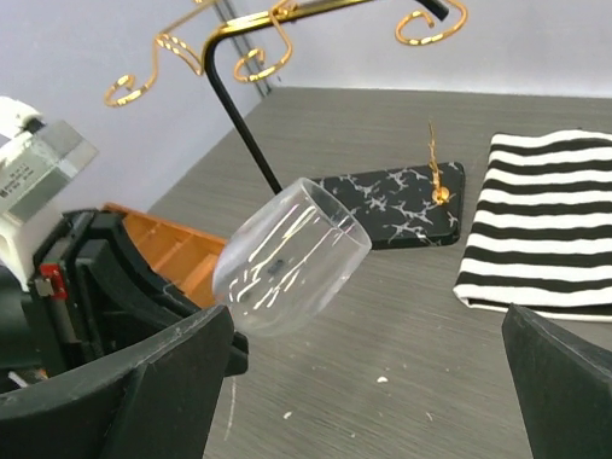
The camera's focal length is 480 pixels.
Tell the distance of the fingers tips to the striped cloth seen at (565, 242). 16.9 inches
